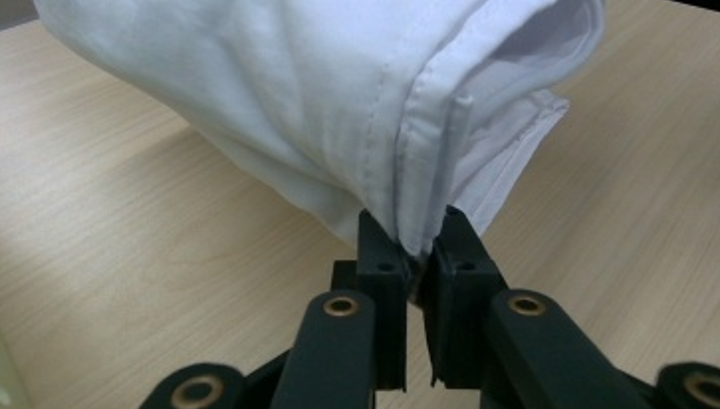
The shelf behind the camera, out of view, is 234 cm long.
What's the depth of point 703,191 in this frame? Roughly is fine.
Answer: Somewhere near 8 inches.
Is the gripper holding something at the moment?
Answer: Yes, it is.
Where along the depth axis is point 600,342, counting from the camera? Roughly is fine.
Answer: It's 6 inches away.
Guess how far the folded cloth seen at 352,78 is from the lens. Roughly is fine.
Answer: I'd estimate 3 inches.
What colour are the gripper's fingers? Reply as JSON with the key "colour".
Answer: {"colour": "black"}
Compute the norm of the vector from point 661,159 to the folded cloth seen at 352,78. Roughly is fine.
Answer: approx 9 inches
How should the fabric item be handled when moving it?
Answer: Keep a firm pinch on its edge and lift it slowly so it doesn't slip or snag.
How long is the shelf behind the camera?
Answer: The shelf behind the camera is 234 cm long.
